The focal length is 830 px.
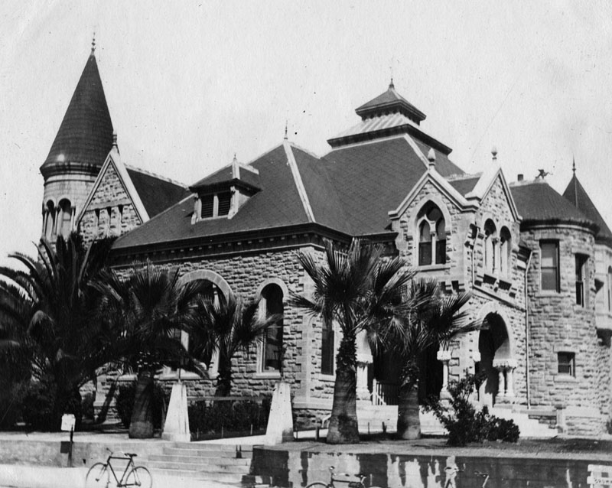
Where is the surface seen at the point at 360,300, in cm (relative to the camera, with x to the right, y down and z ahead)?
(144, 150, 2183)

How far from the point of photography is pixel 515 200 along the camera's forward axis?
1367 inches

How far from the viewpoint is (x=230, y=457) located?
65.9 feet

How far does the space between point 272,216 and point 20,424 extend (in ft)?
38.4

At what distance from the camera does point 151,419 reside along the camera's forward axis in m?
24.1

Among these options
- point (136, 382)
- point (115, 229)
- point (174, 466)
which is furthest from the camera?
point (115, 229)

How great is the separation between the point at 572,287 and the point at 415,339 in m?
12.8

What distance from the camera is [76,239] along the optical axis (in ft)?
119

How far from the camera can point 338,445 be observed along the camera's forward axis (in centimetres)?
2058

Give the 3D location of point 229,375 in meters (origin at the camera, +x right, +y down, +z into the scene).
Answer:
(-2.59, 4.47, 28.22)

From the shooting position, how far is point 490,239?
30.0 meters

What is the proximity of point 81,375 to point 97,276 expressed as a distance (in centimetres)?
595

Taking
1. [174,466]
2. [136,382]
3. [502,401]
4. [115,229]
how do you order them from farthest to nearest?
1. [115,229]
2. [502,401]
3. [136,382]
4. [174,466]

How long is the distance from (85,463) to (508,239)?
693 inches

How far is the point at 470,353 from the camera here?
2741cm

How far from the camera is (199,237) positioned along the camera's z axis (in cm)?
3128

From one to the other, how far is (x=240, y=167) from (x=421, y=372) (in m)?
10.5

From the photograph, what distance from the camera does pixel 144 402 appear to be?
78.4ft

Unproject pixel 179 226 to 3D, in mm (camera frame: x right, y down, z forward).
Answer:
(-5107, -725, 33406)

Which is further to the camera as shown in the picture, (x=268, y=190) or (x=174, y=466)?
(x=268, y=190)

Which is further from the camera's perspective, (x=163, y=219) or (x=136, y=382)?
(x=163, y=219)

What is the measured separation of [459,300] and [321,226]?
6.90m

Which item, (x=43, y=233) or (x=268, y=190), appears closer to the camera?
(x=268, y=190)
